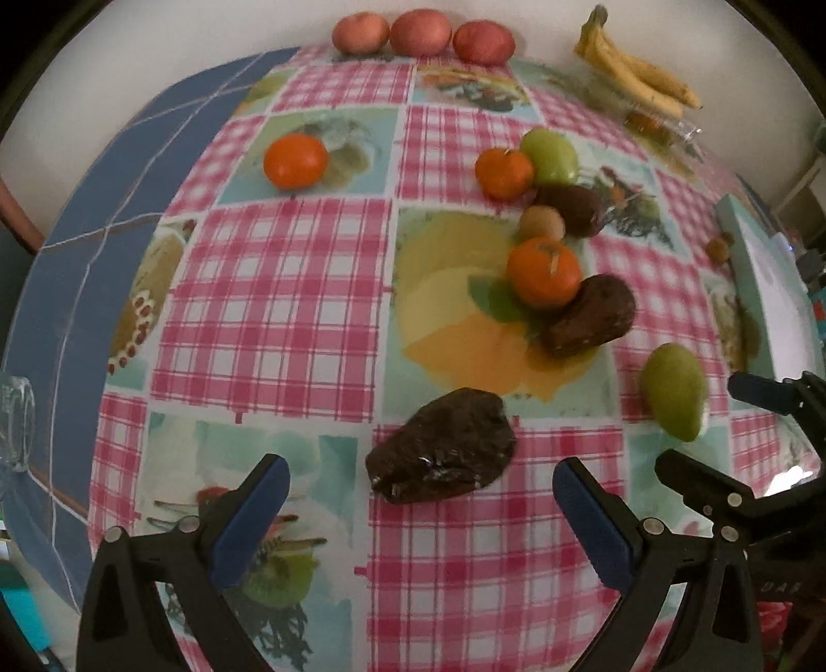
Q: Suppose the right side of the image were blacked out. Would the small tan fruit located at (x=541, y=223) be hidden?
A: yes
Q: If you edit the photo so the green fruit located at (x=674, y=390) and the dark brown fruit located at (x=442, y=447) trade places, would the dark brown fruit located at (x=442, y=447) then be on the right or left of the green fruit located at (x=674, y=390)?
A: right
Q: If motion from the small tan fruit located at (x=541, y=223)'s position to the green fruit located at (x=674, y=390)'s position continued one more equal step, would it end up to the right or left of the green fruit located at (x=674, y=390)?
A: right
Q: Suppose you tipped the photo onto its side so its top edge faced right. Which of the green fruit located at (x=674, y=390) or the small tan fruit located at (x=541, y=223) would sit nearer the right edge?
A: the small tan fruit
